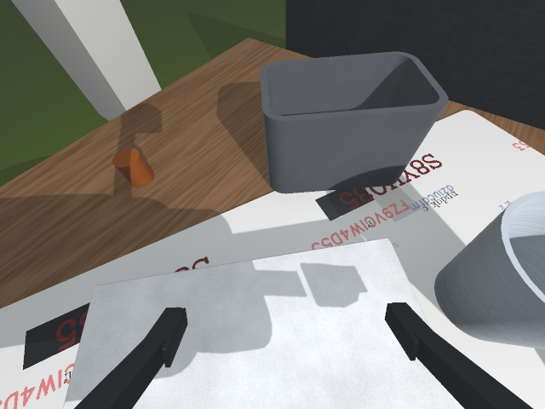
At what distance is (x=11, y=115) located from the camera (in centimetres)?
137.5

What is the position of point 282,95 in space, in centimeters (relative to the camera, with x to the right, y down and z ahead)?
(0.9, -10.5, 22.5)

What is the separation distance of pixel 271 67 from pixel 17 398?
300 millimetres

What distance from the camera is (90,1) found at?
722 millimetres

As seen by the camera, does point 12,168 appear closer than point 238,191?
No

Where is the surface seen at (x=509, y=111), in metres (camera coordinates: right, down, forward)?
(0.381, -0.150, 0.375)

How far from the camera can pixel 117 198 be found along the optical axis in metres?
0.242

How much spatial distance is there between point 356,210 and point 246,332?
0.461 feet

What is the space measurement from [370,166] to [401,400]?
0.160 metres

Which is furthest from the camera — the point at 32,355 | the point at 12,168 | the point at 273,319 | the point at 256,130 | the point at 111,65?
the point at 12,168

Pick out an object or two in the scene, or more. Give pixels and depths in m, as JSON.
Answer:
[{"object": "box", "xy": [267, 335], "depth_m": 0.140}, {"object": "cup", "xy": [498, 280], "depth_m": 0.113}, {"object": "cylinder", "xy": [133, 167], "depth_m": 0.226}, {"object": "bin", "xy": [346, 135], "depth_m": 0.173}]

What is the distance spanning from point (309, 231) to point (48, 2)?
105.8cm

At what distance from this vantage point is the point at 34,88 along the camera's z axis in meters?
1.529

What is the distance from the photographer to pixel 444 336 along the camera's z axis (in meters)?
0.160

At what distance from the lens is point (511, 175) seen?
23.1 centimetres

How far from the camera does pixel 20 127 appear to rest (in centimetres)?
130.9

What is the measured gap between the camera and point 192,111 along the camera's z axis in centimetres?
31.6
